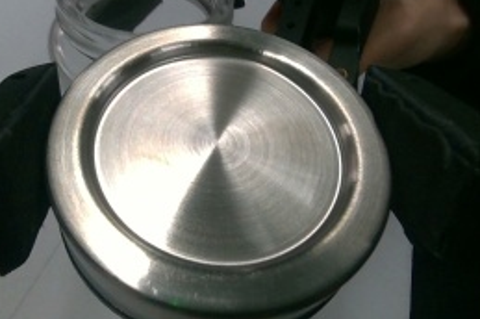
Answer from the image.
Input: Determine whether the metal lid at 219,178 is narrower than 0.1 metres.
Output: yep
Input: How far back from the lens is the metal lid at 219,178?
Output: 0.080 metres
